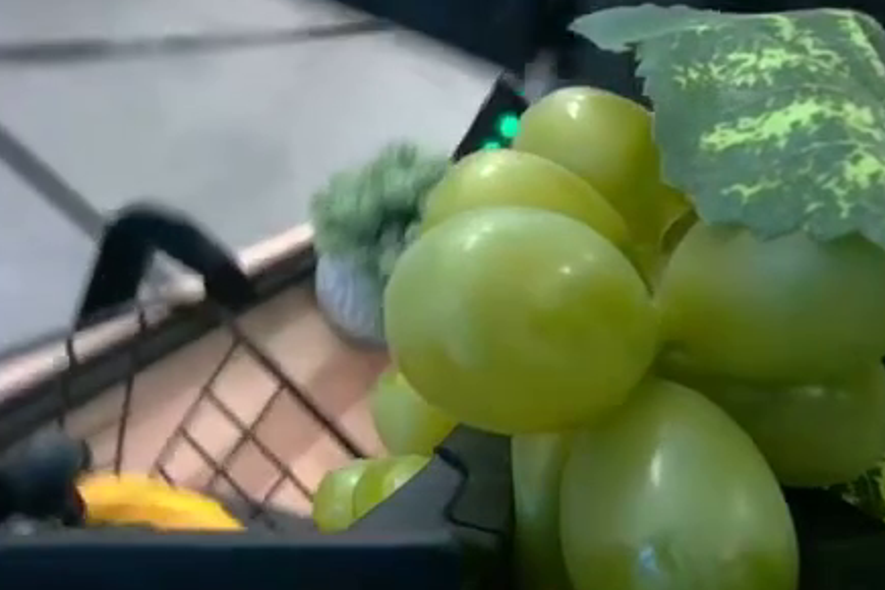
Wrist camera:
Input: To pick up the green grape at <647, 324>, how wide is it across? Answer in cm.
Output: 2.9
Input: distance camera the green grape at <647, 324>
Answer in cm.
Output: 6.8
